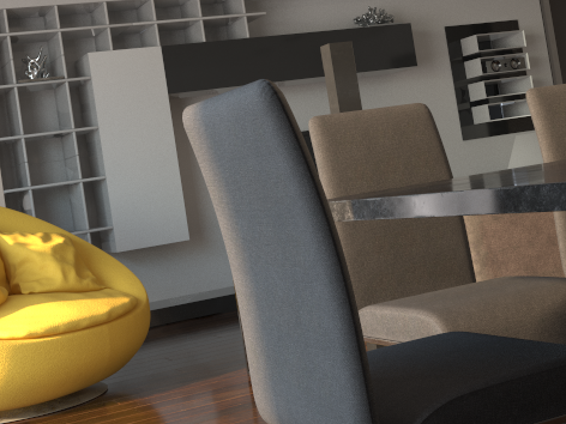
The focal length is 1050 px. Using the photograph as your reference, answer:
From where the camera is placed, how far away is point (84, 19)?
6988 millimetres

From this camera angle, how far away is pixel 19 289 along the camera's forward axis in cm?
483

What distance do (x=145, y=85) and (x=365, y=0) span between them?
2.04 metres

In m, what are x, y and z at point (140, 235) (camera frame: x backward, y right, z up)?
(-6.74, -0.91, -0.15)

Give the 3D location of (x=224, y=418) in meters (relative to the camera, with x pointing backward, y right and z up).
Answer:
(-3.82, -0.21, -0.73)

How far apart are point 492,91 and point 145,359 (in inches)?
171

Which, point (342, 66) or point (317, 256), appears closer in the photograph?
point (317, 256)

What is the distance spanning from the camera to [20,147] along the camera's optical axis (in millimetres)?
6511

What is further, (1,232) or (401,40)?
(401,40)

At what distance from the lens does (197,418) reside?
3.89m

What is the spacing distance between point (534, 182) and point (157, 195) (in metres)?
5.37

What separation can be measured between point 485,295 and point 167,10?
5236mm

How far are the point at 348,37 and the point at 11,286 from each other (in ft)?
11.2

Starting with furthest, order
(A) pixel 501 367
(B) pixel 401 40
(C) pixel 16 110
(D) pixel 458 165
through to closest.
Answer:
(D) pixel 458 165
(B) pixel 401 40
(C) pixel 16 110
(A) pixel 501 367

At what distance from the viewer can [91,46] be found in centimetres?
701

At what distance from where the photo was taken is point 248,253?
1.69 meters

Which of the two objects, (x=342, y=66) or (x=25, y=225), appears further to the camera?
(x=25, y=225)

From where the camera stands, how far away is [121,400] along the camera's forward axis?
4442mm

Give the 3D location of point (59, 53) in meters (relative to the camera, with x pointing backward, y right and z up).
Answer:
(-6.61, -1.42, 1.01)

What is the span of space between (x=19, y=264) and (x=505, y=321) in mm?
3095

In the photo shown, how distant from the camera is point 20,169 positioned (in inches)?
260

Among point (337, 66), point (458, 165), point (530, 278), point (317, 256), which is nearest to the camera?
point (317, 256)

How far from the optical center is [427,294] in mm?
2580
